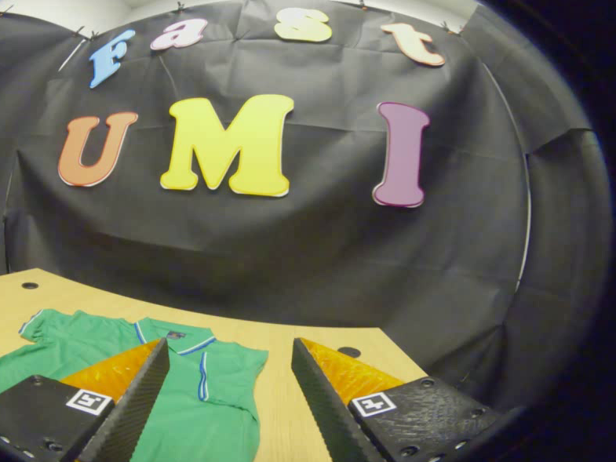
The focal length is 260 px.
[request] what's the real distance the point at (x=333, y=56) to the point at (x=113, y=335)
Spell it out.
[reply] one thousand twenty-six millimetres
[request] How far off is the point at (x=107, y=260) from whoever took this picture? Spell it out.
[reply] five hundred sixty-four millimetres
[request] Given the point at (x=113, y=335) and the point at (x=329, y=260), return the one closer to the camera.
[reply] the point at (x=113, y=335)
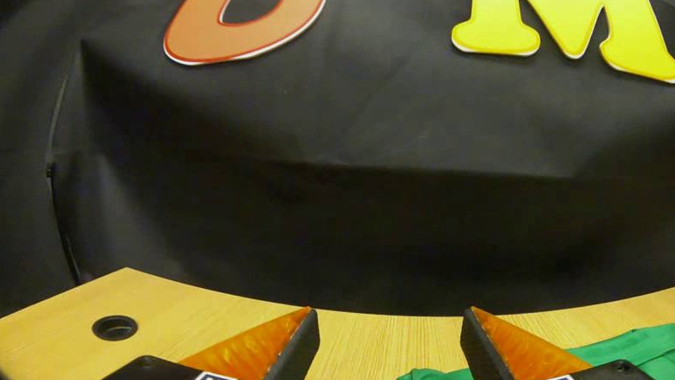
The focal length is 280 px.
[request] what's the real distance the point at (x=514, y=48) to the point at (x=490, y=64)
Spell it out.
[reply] thirty-seven millimetres
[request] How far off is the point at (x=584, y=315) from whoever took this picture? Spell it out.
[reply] one hundred seventy-one millimetres
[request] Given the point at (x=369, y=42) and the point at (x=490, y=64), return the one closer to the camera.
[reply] the point at (x=490, y=64)
